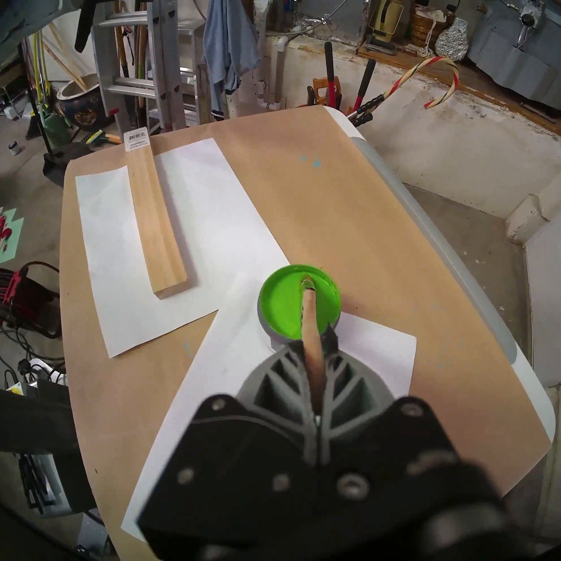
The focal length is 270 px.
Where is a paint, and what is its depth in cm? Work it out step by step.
Position in the image: (284, 310)
Opposite edges: (257, 312), (338, 289)
Span in the image = sqrt((338 - 257)^2 + (312 - 289)^2) = 84 px
Physical span: about 7.1 cm
Depth = focal length * physical span / span in the image = 270 * 7.1 / 84 = 22.8 cm
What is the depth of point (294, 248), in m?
0.34
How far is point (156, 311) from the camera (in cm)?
28.3
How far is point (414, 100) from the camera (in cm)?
117.5
